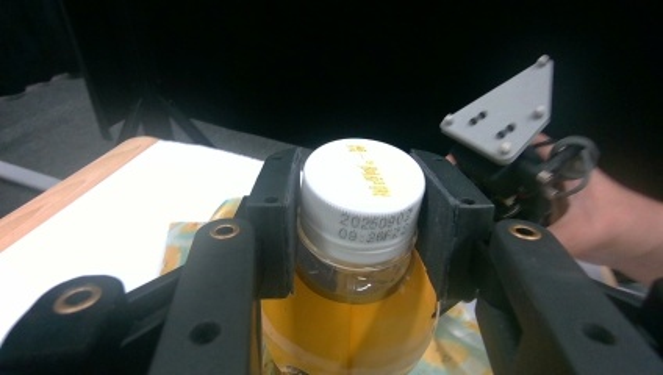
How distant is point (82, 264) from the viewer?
0.29 metres

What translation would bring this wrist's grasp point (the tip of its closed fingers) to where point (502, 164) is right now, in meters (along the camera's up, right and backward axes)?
(0.009, 0.097, -0.093)

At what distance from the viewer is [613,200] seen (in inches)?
8.37

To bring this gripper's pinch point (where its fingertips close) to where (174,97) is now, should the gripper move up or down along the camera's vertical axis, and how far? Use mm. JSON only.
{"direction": "up", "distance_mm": 389}

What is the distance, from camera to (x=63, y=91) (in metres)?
1.99

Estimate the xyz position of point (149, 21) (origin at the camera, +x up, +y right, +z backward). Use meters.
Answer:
(0.606, -0.661, -1.221)

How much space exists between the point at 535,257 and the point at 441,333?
0.17m

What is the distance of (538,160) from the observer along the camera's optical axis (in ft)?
0.65

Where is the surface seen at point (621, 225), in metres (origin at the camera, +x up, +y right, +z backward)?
(-0.024, 0.180, -0.209)

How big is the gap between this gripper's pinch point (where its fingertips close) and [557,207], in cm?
17.0

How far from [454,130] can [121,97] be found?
1395mm

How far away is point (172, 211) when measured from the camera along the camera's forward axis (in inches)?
13.51

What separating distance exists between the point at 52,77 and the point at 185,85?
4.103 feet

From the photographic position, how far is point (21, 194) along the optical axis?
1299 mm

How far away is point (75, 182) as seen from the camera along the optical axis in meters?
0.38

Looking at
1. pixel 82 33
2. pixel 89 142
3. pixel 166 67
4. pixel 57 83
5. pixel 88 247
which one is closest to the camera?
pixel 88 247

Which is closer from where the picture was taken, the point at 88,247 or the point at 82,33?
the point at 88,247

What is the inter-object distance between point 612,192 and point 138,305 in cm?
26.4

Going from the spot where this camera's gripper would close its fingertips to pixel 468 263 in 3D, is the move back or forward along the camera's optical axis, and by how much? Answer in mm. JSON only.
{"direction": "back", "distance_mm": 29}

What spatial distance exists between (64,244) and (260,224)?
31.7 centimetres

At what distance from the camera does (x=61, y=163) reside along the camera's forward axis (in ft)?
4.79

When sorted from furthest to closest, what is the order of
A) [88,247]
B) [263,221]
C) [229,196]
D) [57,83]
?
[57,83] > [229,196] > [88,247] > [263,221]

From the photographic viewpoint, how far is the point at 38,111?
1.79 meters

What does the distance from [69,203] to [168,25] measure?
122.0 centimetres

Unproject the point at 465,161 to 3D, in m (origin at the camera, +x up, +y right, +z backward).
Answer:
(0.017, 0.086, -0.218)

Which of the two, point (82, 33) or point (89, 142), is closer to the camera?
point (82, 33)

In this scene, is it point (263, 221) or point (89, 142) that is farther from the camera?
point (89, 142)
